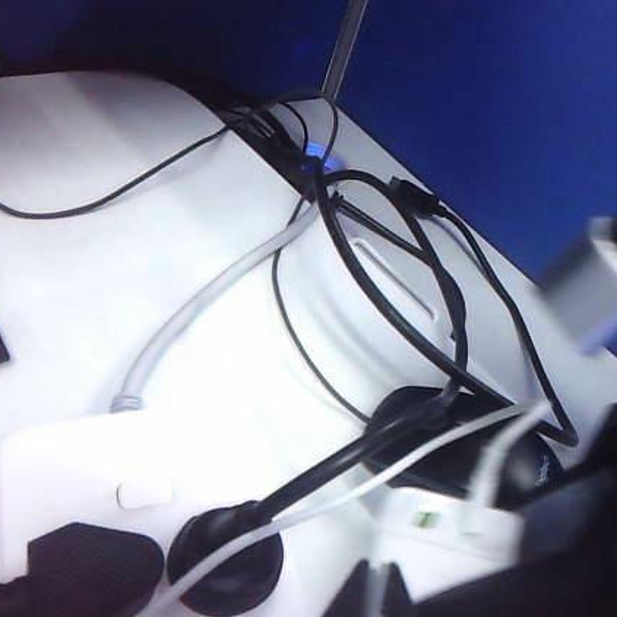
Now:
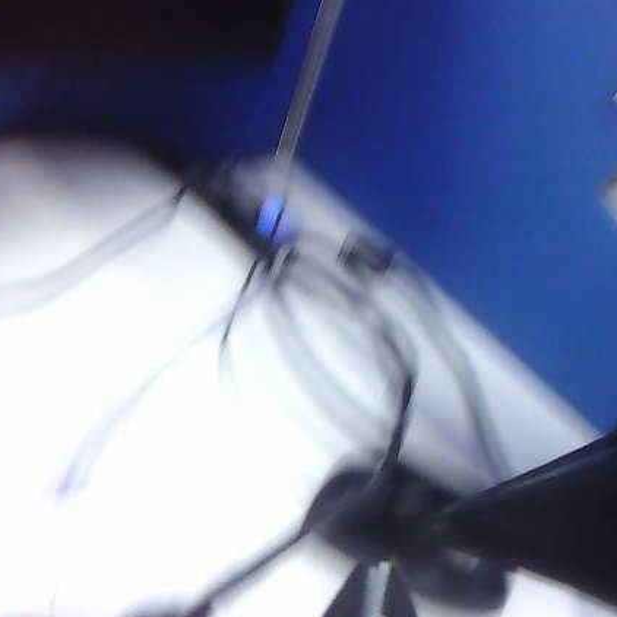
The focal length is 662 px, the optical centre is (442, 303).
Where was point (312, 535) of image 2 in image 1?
[360, 464]
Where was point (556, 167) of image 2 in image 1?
[611, 102]
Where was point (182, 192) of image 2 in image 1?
[223, 131]
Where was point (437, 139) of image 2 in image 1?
[485, 78]
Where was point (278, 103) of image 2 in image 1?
[320, 45]
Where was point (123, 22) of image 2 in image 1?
out of view
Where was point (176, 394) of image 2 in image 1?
[226, 321]
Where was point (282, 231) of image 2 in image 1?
[325, 176]
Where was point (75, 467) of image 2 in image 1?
[128, 386]
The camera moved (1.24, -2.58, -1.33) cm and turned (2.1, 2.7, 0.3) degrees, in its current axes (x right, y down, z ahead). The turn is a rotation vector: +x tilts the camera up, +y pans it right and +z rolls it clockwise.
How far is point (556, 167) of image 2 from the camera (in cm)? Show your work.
Match in image 1: (611, 102)
Lens distortion: small
Corrected for the turn = (611, 102) rotated by (-2.1, -2.7, -0.3) degrees = (576, 129)
Parallax in y = 129 - 167 = -38 px
Pixels from centre = 129 - 303 = -174 px
Depth = (focal length × move down - pixels from centre × move ahead) / parallax = (662 × (-2.58) - (-174) × (-1.33)) / (-38) = (-1707.96 - 231.42) / (-38) = -1939.38 / (-38) = 51.0 cm
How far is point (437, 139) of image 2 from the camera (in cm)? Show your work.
Match in image 1: (485, 78)
Lens distortion: small
Corrected for the turn = (485, 78) rotated by (-2.1, -2.7, -0.3) degrees = (452, 105)
Parallax in y = 105 - 139 = -34 px
Pixels from centre = 105 - 303 = -198 px
Depth = (focal length × move down - pixels from centre × move ahead) / parallax = (662 × (-2.58) - (-198) × (-1.33)) / (-34) = (-1707.96 - 263.34) / (-34) = -1971.3 / (-34) = 58.0 cm
